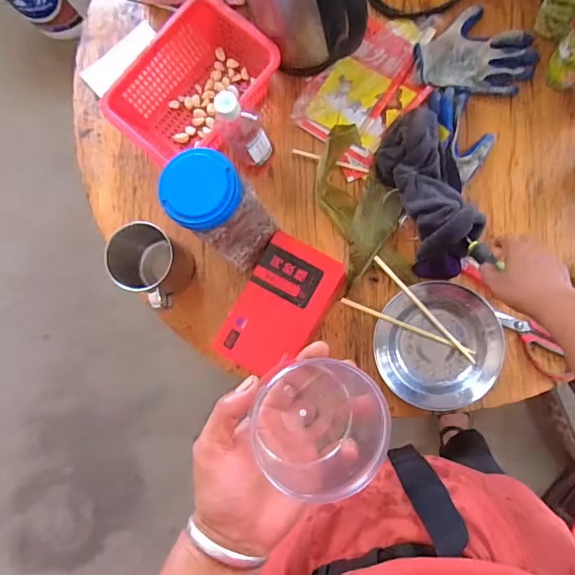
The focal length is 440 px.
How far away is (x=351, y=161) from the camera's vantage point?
2.391ft

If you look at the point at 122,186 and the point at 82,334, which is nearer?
the point at 122,186

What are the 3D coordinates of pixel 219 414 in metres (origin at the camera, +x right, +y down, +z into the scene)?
(-0.045, 0.088, 0.309)

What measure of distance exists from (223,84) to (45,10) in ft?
3.480

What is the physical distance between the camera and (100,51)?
0.852m

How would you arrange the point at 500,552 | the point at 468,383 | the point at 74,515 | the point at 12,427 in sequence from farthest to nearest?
1. the point at 12,427
2. the point at 74,515
3. the point at 468,383
4. the point at 500,552

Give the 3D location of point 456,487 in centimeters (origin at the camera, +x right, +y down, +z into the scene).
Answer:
(14.3, 16.9, 35.0)

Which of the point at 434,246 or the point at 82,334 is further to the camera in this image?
the point at 82,334

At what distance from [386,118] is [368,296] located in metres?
0.294

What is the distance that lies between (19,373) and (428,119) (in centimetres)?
148.3

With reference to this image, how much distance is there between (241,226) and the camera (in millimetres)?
628

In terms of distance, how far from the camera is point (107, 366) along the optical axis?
1.500 m

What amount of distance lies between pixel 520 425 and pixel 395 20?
1.017 meters

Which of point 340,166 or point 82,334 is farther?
point 82,334

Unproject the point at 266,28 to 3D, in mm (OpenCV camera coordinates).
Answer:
(-27, -390, 706)

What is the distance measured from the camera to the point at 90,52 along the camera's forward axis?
0.858 metres

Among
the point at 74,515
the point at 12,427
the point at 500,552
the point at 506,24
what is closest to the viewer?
the point at 500,552

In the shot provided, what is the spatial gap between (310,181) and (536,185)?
14.23 inches

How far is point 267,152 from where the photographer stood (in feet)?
2.369

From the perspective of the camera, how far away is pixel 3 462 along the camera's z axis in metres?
1.493

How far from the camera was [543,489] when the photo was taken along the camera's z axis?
106.4 centimetres

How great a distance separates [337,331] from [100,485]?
1.108 m

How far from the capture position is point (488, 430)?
1.162 meters
